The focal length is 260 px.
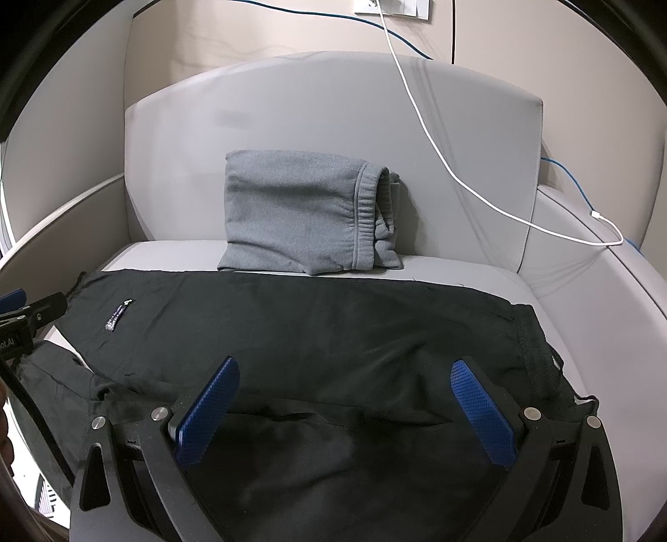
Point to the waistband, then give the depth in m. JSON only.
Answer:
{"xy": [537, 346], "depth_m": 0.276}

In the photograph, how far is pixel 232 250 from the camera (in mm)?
446

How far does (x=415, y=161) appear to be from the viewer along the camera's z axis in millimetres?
429

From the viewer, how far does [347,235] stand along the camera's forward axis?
0.413 m

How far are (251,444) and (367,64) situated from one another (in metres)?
0.580

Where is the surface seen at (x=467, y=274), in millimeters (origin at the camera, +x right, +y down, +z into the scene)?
(238, -17, 440)

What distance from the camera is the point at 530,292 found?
415mm

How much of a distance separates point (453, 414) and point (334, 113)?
0.501 meters

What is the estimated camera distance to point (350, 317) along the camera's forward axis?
331 millimetres

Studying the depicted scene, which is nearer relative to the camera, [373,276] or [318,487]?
[318,487]

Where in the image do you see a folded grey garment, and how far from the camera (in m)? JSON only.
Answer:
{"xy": [308, 217], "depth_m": 0.422}

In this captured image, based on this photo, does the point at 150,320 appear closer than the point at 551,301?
Yes

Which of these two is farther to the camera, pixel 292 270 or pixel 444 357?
pixel 292 270

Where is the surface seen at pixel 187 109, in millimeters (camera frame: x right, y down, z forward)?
(-343, -393, 406)

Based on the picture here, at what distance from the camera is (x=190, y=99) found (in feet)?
1.290

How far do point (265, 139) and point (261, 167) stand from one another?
94 millimetres

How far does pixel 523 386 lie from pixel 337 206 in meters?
0.375

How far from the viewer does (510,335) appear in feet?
0.978

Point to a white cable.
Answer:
[438, 150]

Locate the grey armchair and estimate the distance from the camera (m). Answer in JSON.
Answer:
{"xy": [291, 116], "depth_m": 0.410}

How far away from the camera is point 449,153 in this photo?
41.2cm
